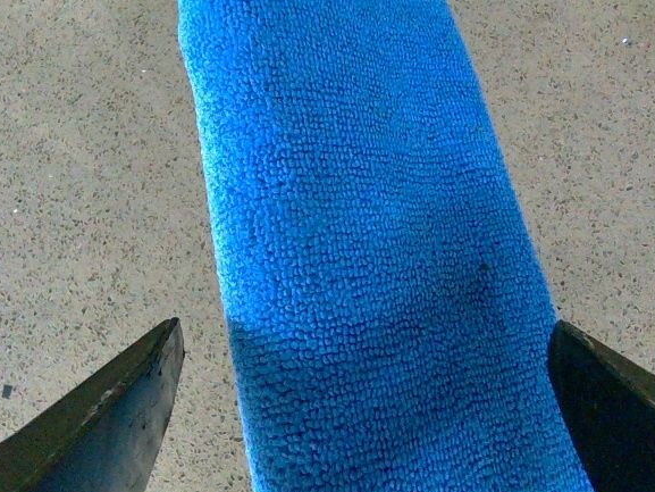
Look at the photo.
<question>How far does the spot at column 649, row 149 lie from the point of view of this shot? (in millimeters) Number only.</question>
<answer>270</answer>
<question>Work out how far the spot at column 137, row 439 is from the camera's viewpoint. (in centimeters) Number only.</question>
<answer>8.0</answer>
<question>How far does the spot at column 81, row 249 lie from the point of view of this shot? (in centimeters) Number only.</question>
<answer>27.8</answer>
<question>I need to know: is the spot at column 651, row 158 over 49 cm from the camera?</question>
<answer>no</answer>
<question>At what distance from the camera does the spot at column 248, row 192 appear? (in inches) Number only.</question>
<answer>4.0</answer>
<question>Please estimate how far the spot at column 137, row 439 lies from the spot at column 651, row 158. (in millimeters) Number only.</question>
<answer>306</answer>
